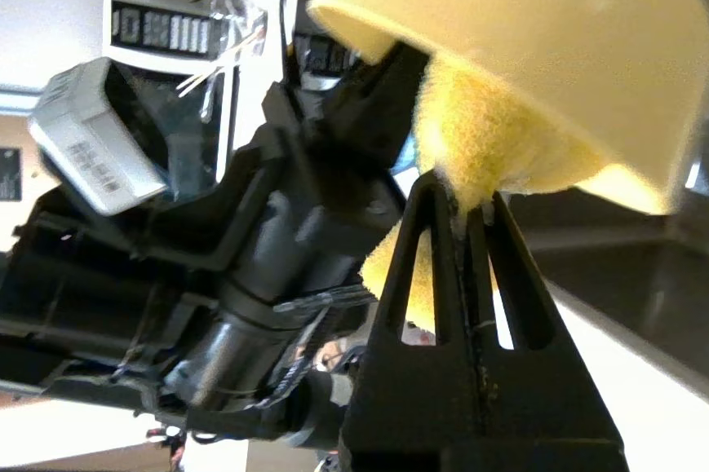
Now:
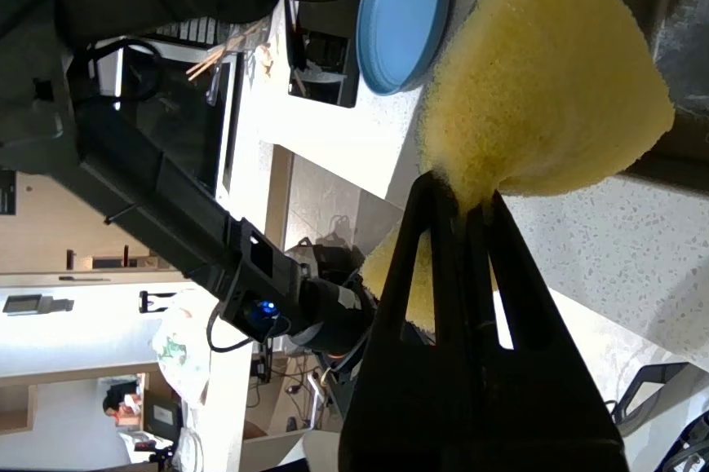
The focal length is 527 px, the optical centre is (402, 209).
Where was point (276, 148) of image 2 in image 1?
hidden
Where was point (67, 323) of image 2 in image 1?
hidden
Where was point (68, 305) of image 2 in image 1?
hidden
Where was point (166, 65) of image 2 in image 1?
[156, 78]
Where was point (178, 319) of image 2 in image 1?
hidden
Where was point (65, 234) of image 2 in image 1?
hidden
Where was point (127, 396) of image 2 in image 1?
hidden
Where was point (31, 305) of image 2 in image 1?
hidden
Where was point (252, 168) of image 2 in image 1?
hidden
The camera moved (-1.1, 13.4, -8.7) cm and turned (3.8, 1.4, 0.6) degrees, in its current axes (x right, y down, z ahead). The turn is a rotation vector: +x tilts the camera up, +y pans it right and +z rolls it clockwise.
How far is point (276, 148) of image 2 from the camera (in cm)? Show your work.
Same point in image 1: hidden, so can't triangulate
Depth: about 123.3 cm
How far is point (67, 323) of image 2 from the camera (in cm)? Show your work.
Same point in image 1: hidden, so can't triangulate
Depth: about 315.4 cm
